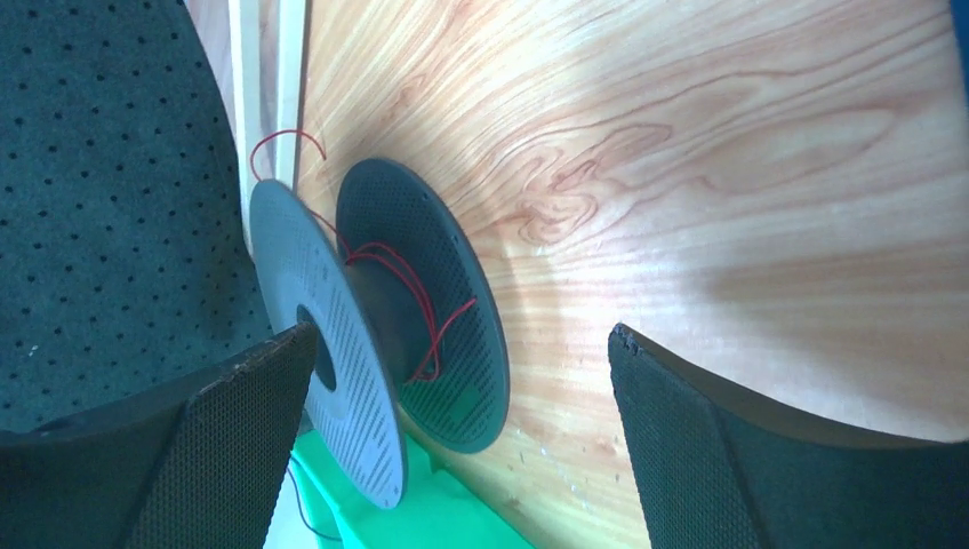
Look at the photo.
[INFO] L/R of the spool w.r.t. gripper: left
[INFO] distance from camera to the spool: 20.8 centimetres
